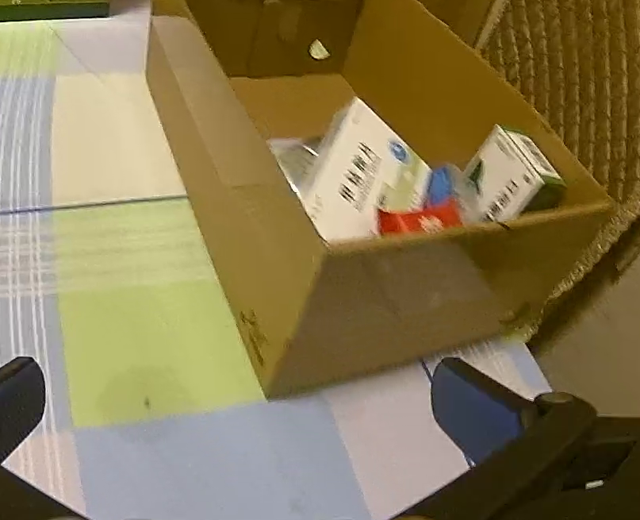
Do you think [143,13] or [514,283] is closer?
[514,283]

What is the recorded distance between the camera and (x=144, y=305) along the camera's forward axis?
0.357 m

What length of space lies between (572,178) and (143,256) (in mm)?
288

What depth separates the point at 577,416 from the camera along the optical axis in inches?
3.65

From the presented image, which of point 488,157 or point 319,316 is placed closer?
point 319,316

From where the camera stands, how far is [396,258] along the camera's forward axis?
0.270m

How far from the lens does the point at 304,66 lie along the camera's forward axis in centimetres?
57.1

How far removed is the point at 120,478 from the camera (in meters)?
0.279

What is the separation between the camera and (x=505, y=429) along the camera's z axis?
0.352ft

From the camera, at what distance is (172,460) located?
0.967ft

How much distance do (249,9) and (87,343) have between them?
12.91 inches

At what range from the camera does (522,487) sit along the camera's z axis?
0.244 ft

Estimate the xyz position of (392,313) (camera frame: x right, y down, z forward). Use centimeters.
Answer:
(3.8, 2.8, 31.0)

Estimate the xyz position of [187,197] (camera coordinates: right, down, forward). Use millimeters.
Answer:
(-98, -46, 429)

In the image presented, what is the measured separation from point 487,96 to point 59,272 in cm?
32.8

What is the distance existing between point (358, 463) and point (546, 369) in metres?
0.791

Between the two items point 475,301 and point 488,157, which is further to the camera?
point 488,157
